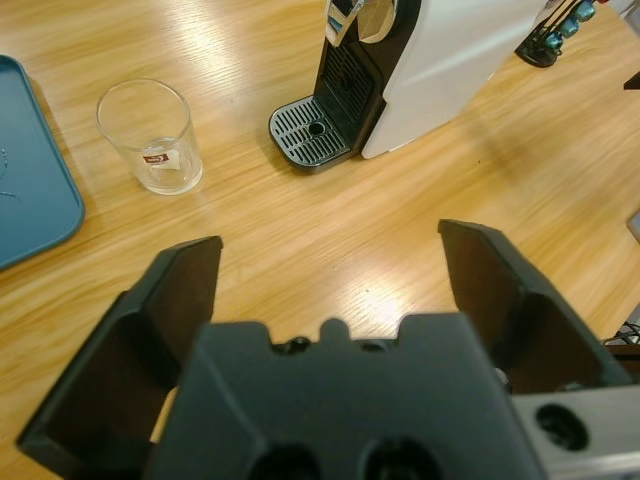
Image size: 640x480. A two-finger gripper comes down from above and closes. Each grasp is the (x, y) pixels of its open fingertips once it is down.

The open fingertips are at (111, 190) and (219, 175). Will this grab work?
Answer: No

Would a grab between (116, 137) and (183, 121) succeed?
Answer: No

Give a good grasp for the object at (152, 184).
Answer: [[98, 144], [199, 116]]

